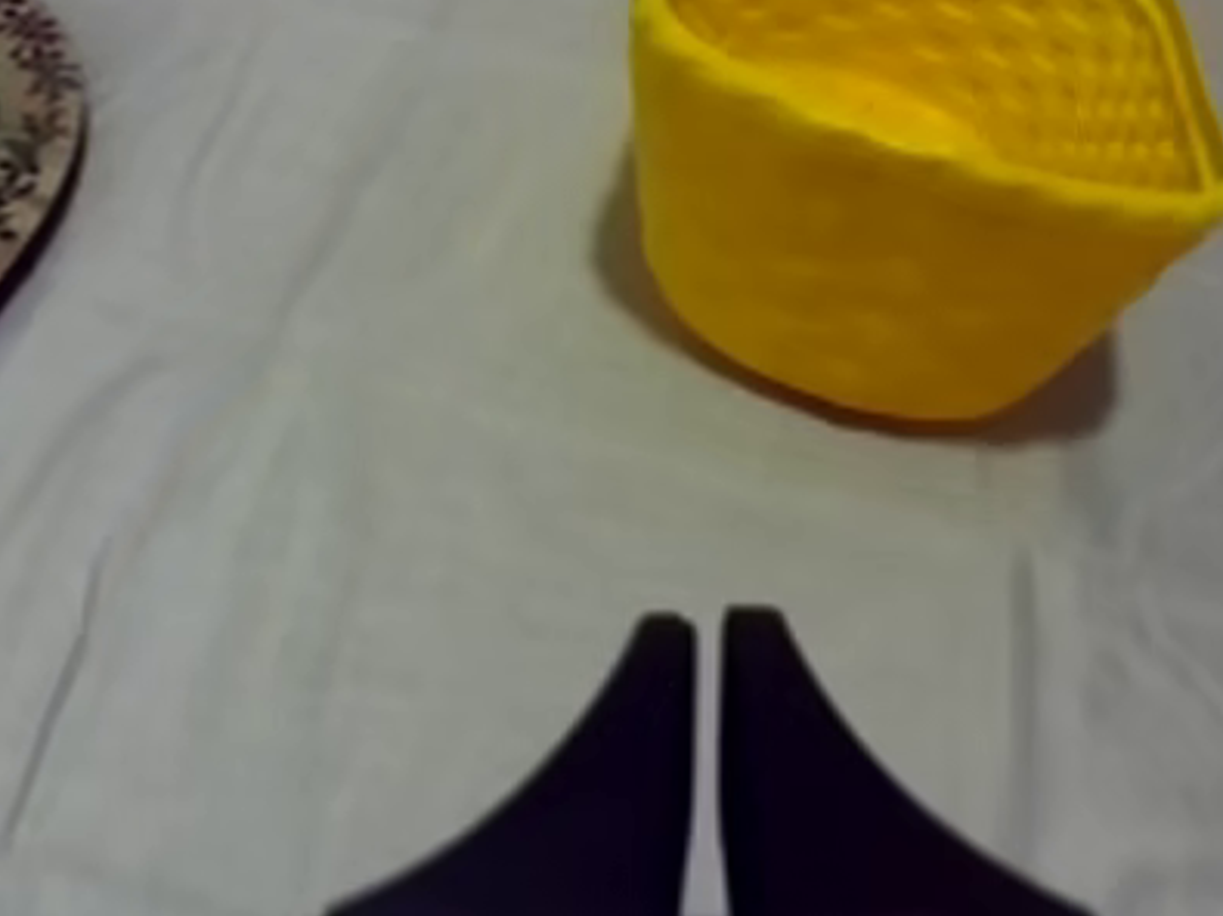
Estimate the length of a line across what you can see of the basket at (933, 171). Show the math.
Real size ≈ 15.7 cm
Opposite edges: (637, 0), (1157, 274)
Apparent size = √((1157 - 637)² + (274 - 0)²) = 588 px
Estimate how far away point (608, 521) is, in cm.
32.0
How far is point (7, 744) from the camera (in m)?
0.23
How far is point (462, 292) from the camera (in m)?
0.36
